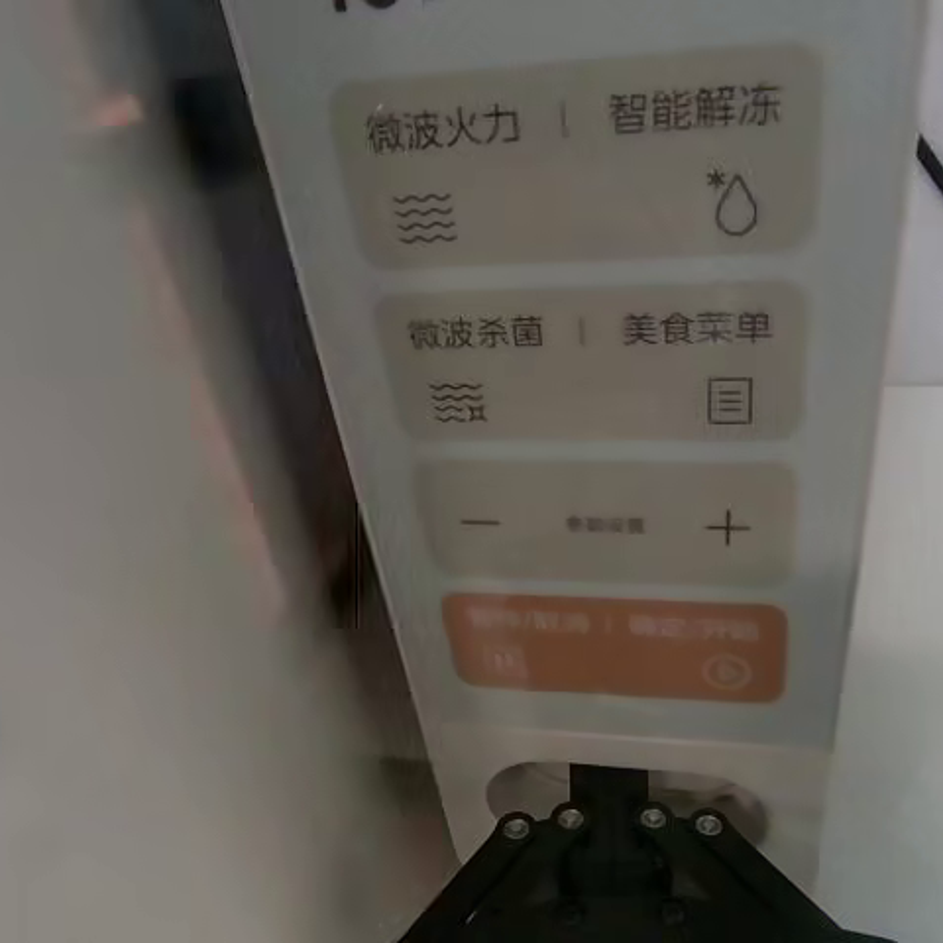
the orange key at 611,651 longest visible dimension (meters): 0.059
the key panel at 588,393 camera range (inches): 4.3
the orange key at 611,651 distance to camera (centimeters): 13.4
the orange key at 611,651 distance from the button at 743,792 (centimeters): 4.3
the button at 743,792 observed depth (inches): 5.9
